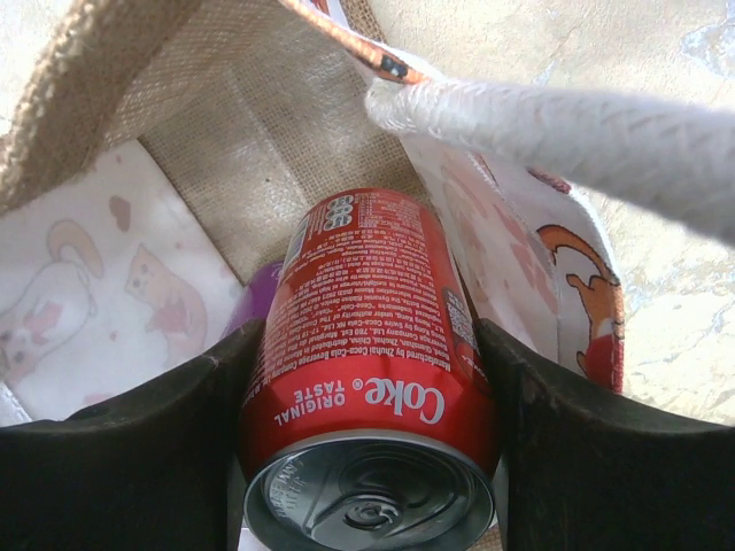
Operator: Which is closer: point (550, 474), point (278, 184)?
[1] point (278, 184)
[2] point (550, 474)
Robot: 2
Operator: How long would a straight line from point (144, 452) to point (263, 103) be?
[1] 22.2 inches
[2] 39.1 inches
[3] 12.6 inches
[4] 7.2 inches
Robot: 4
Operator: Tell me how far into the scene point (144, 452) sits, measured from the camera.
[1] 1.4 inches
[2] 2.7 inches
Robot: 2
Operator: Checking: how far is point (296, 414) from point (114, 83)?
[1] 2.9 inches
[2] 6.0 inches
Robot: 1
